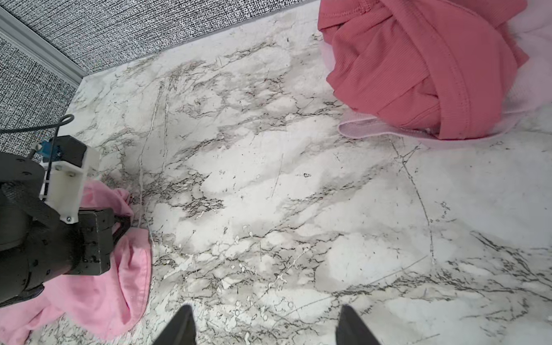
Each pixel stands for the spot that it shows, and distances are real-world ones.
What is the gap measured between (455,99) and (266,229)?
0.695ft

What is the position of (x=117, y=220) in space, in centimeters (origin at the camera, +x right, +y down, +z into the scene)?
(-21.1, 5.9, 36.5)

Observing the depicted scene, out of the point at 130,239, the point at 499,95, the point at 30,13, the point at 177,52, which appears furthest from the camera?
the point at 30,13

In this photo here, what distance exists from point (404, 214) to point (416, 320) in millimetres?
81

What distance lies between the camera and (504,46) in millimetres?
207

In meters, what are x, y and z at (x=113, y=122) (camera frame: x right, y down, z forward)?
(-0.328, -0.095, 0.550)

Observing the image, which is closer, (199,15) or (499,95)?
(499,95)

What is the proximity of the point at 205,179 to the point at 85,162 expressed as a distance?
14.2cm

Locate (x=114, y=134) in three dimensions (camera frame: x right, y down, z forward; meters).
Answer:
(-0.316, -0.071, 0.531)

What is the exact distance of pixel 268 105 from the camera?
38.6cm

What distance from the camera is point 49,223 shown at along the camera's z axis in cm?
24.7

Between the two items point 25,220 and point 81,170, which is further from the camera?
point 81,170

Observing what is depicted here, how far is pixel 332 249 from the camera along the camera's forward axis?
0.275 m

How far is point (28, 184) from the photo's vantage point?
8.57 inches

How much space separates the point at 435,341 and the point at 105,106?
66.3 centimetres

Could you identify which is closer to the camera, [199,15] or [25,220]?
[25,220]

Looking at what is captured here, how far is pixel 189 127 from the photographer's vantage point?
0.441 m

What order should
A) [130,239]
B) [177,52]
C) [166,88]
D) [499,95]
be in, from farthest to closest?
1. [177,52]
2. [166,88]
3. [130,239]
4. [499,95]

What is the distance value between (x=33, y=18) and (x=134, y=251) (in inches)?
24.19

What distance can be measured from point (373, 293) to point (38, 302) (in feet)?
1.514

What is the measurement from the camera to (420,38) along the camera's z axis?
231 millimetres

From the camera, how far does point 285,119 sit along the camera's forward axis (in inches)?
14.30

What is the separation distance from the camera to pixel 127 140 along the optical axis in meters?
0.501
